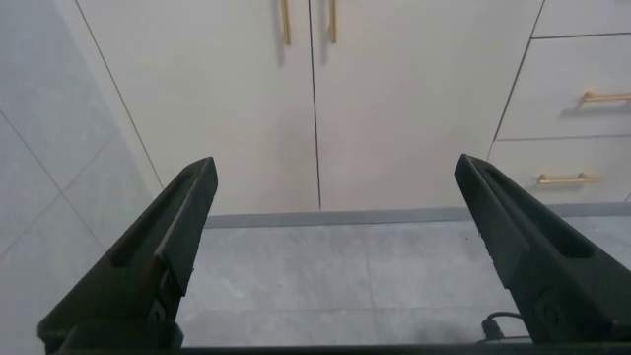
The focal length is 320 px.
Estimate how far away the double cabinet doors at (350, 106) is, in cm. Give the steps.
Real size ≈ 80.9 cm
Edge pixels: (127, 106), (504, 106)
Size in the image = 504 − 127 = 377 px
Distance from the camera = focal length × real size ÷ size in the image = 320 × 80.9 ÷ 377 = 68.7 cm
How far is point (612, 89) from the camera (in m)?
0.67
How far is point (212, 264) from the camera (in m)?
0.91
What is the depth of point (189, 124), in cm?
70.5
